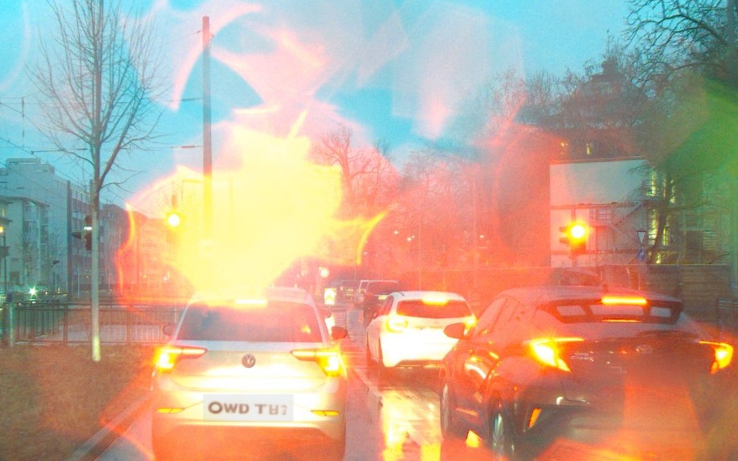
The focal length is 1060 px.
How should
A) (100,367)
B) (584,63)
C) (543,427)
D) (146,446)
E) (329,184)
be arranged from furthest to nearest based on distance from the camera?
(329,184) → (584,63) → (100,367) → (146,446) → (543,427)

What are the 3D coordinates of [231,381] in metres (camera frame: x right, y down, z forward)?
(-1.14, 1.19, 8.71)

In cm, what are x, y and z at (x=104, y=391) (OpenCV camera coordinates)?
(-342, 198, 1355)

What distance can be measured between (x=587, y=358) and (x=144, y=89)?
40.5 ft

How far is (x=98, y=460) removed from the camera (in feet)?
28.7

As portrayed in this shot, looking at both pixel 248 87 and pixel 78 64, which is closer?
pixel 78 64

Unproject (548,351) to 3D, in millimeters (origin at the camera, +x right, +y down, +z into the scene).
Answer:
(1269, 825, 7626)

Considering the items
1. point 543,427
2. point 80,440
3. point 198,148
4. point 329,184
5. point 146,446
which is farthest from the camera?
point 329,184

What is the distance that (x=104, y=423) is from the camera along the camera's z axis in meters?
10.6

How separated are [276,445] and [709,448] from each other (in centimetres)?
334

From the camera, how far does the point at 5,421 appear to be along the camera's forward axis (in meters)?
10.7

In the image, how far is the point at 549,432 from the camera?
7.53 meters

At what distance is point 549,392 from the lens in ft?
24.7

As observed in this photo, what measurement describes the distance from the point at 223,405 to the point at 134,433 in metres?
0.80

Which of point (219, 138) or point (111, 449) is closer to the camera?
point (111, 449)

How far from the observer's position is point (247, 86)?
115 ft

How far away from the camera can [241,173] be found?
35.4 metres

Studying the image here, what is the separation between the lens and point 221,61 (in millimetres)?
34941

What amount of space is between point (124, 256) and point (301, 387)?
88.1ft

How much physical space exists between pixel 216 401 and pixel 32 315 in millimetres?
19555

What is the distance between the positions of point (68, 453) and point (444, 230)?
1001 cm

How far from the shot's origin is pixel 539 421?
7376 mm

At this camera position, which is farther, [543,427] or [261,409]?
[261,409]
